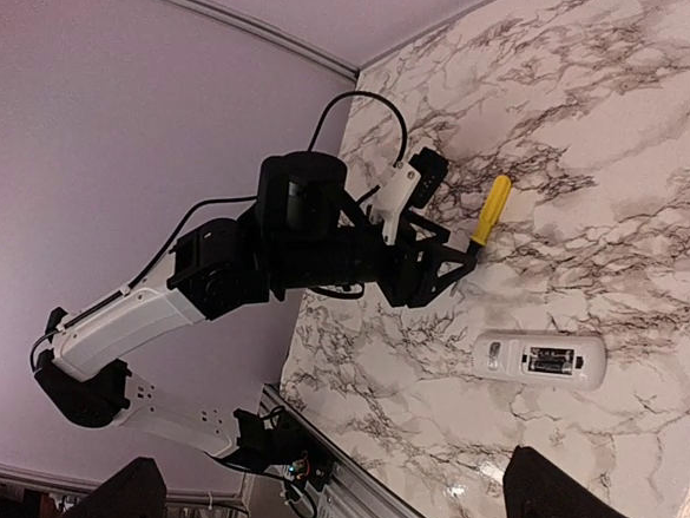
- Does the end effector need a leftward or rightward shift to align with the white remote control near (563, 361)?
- Right.
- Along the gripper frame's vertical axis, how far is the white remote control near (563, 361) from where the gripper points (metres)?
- Down 0.110 meters.
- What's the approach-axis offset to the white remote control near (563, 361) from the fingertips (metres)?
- 0.174 meters.
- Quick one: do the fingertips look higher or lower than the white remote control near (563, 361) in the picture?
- Lower.
